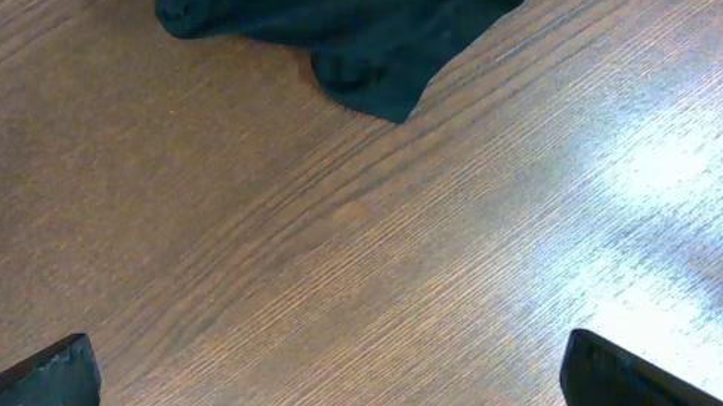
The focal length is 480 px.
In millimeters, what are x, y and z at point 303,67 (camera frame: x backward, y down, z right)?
(-262, -75, -32)

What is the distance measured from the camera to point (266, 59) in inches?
10.19

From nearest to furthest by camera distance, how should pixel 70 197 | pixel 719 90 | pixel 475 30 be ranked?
1. pixel 70 197
2. pixel 475 30
3. pixel 719 90

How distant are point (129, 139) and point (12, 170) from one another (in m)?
0.061

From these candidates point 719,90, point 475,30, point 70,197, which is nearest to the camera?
point 70,197

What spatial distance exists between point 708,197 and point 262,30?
0.290 meters

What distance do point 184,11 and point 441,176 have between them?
0.168m

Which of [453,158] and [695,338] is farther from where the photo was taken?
[695,338]

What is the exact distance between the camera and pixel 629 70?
11.71 inches

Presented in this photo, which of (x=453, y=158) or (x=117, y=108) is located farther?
(x=453, y=158)

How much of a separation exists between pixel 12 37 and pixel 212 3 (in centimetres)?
10.5

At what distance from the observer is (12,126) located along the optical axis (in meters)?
0.236

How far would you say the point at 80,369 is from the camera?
3.43 inches

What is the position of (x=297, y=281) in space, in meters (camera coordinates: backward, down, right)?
(-0.264, 0.043, -0.035)

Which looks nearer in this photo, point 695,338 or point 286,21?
point 286,21

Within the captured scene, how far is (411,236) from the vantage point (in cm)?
27.5

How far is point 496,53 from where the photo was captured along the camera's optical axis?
282 mm

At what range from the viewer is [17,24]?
0.236 m

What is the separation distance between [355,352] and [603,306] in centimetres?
15.3

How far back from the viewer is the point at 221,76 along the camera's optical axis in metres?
0.255

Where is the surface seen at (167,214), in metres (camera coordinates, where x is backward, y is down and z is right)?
(-0.251, 0.006, -0.104)

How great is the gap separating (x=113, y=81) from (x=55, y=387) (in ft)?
0.680

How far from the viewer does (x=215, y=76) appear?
25.4 centimetres
